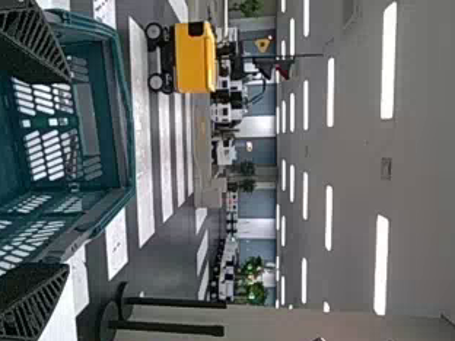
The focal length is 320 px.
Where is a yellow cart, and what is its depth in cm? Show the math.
Location: (184, 40)
Edges: (180, 24), (183, 92)
Apparent size = sqrt((183 - 180)**2 + (92 - 24)**2) = 68 px
True size ~ 70.6 cm
Depth = focal length * true size / apparent size = 320 * 70.6 / 68 = 332.2 cm
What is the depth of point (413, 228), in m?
3.088
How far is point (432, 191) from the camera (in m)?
2.786
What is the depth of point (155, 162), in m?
3.744
